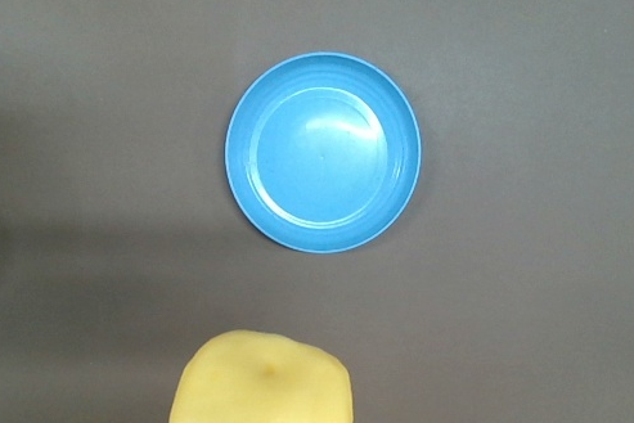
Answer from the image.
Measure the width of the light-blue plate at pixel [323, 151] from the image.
19.6 centimetres
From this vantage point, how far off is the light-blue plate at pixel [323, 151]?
51.4 centimetres
